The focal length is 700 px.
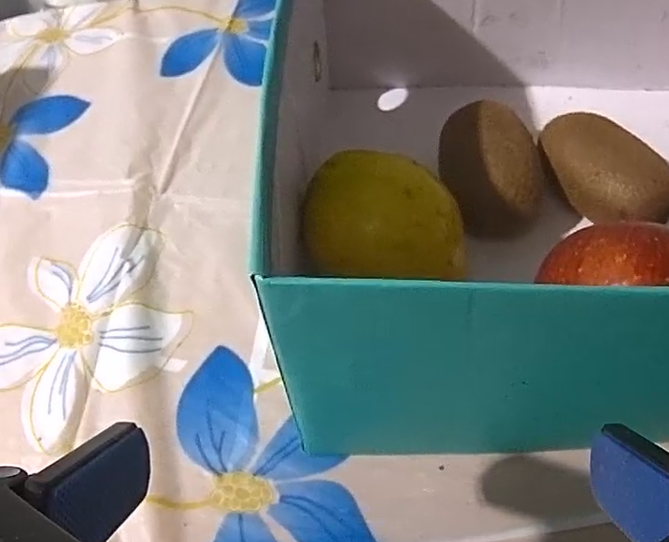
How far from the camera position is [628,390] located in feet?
0.63

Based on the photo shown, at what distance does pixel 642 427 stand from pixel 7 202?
0.31 m

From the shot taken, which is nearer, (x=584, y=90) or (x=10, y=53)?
(x=584, y=90)

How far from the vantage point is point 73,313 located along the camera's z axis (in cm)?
28.8

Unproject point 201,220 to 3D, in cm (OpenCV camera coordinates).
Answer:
(-6.1, -2.3, 31.4)

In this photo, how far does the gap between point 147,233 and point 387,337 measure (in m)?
0.17

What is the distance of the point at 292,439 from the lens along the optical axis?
9.82 inches

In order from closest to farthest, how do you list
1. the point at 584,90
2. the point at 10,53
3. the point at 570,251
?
the point at 570,251 → the point at 584,90 → the point at 10,53

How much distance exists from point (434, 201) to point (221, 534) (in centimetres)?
13.9

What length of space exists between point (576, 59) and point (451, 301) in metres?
0.23

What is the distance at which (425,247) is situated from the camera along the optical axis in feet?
0.78

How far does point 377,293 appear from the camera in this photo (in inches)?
6.23

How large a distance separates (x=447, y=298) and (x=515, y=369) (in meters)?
0.04

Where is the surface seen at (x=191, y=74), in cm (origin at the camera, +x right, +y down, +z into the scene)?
(-8.2, -11.1, 38.0)

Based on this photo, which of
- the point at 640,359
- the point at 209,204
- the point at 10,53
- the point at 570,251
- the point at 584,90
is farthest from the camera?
the point at 10,53

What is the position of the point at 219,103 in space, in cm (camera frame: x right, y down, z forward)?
(-6.2, -8.9, 36.3)

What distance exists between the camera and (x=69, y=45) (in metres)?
0.41

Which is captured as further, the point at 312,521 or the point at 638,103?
the point at 638,103

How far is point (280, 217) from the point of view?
0.20 meters

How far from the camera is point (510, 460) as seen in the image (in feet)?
0.78

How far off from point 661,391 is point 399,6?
0.22 meters

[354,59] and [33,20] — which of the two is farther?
[33,20]

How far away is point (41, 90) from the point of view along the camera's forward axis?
38.4 cm
